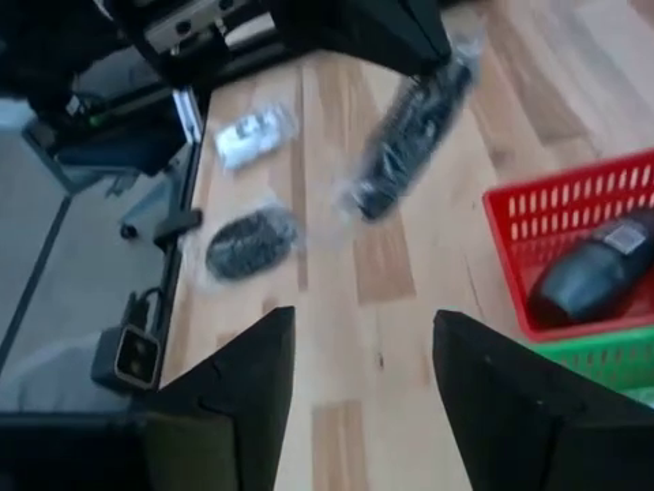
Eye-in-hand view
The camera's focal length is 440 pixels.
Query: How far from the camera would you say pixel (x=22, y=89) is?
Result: Approximately 612 millimetres.
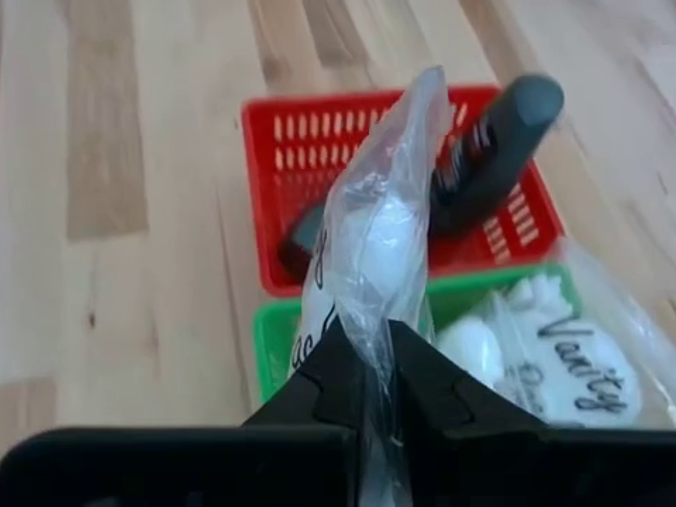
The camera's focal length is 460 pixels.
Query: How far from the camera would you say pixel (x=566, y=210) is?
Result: Approximately 310 millimetres.
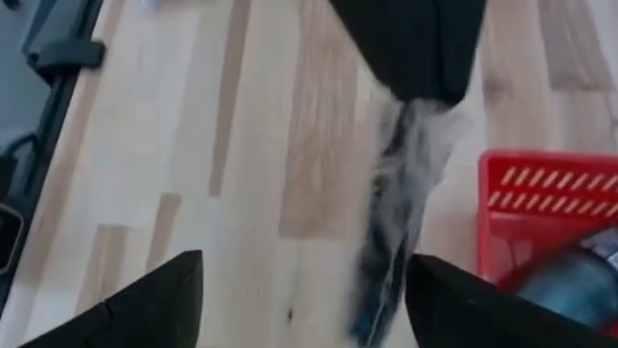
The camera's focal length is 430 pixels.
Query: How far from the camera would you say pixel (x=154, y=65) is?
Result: Approximately 350 millimetres.
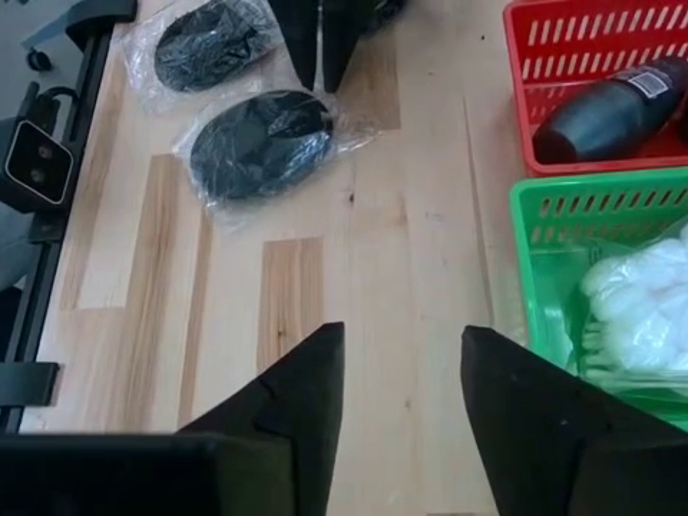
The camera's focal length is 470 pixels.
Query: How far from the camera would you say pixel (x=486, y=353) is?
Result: Approximately 87 millimetres.
